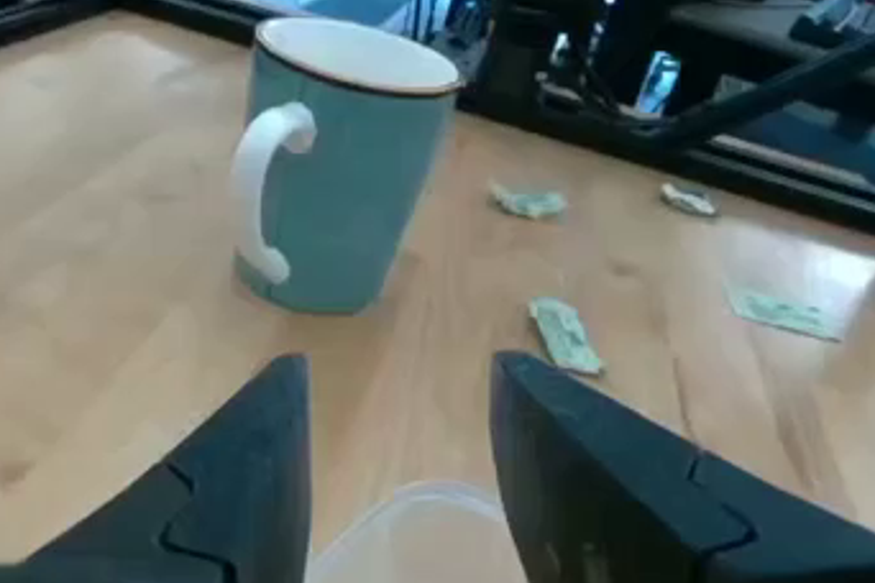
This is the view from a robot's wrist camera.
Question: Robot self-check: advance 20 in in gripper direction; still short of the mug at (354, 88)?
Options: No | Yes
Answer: No

